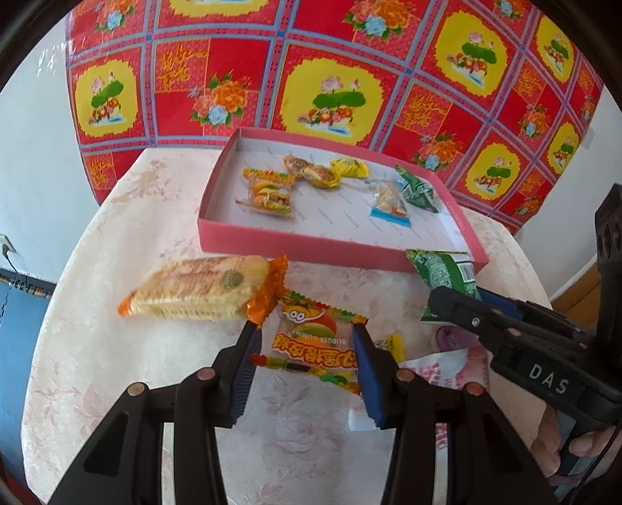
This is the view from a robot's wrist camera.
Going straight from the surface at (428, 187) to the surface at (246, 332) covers 11 in.
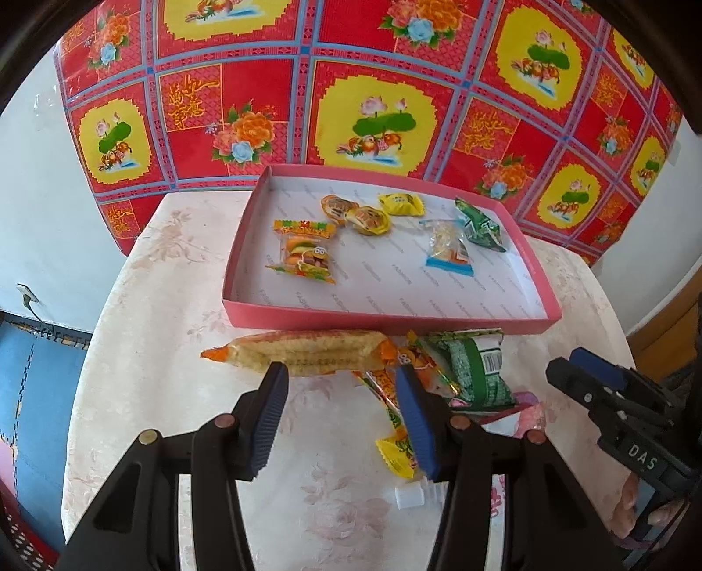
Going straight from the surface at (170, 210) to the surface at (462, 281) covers 12 in.
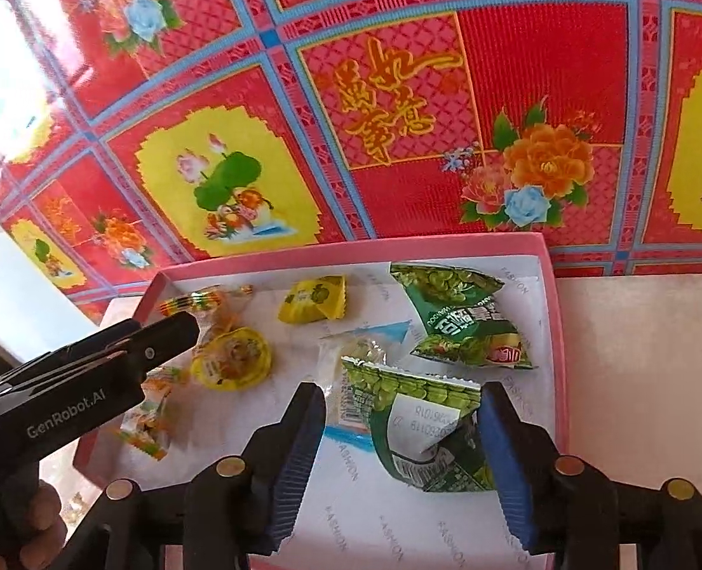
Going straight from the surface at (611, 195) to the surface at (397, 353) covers 5 in.
